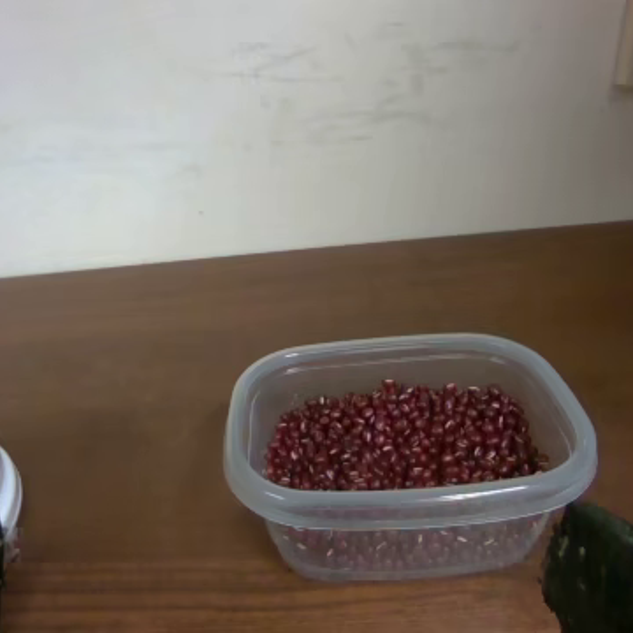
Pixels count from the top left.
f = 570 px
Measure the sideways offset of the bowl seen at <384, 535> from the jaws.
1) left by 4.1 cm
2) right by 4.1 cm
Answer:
2
